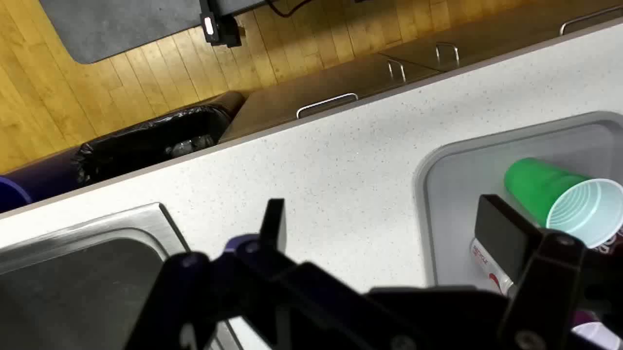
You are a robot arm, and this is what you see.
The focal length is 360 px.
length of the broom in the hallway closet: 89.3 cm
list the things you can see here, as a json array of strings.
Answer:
["speckled counter", "metal sink", "grey tray", "green cup", "bin with black liner", "cabinets with metal handles", "wooden floor", "black gripper"]
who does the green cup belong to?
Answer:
i can't tell who owns it from a photo.
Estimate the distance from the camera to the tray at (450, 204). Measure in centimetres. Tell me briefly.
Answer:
Around 52.0 centimetres.
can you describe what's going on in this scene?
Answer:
this looks down on a white speckled counter with a metal sink on the left and a grey tray holding a green cup on the right. a bin with a black liner and some dark cabinets sit along the far side of the counter, above a wooden floor. dark gripper parts cover the bottom of the view.
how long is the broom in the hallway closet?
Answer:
the broom in the hallway closet is 89.3 cm long.
